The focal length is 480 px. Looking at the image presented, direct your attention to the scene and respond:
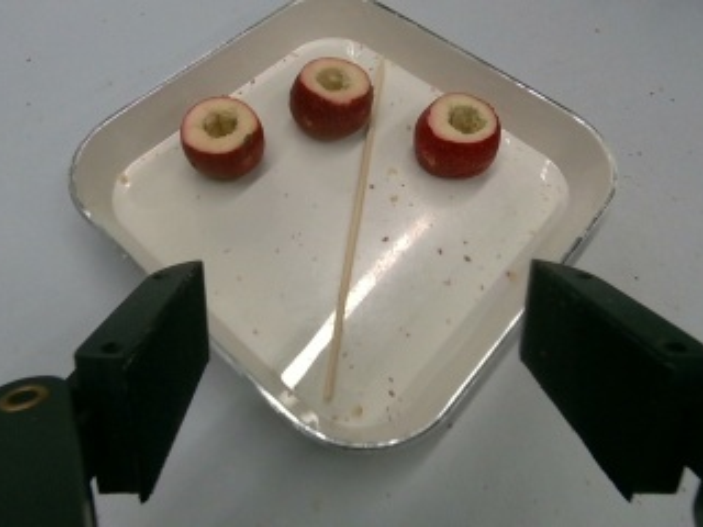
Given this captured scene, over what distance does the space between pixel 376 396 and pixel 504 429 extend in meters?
0.039

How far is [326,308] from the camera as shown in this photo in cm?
15.5

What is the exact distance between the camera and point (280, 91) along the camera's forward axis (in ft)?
0.654

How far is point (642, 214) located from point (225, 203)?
156mm

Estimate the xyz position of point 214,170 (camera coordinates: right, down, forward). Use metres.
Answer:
(-0.048, -0.033, 0.164)

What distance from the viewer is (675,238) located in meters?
0.184

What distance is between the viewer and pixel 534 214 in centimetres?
18.0

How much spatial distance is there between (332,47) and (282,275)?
11.8 cm

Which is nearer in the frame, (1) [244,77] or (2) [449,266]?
(2) [449,266]

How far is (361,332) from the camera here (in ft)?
0.499

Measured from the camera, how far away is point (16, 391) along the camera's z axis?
0.197 ft

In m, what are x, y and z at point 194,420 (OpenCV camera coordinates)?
(-0.046, 0.046, 0.137)

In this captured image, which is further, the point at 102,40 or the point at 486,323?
the point at 102,40

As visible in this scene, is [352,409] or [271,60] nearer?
[352,409]

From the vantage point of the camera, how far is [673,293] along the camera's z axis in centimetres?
17.2

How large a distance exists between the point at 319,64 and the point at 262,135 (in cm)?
3.6

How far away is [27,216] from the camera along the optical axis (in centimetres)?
16.4

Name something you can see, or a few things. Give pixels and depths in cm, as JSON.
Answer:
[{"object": "tray", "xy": [550, 121], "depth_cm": 18.8}]
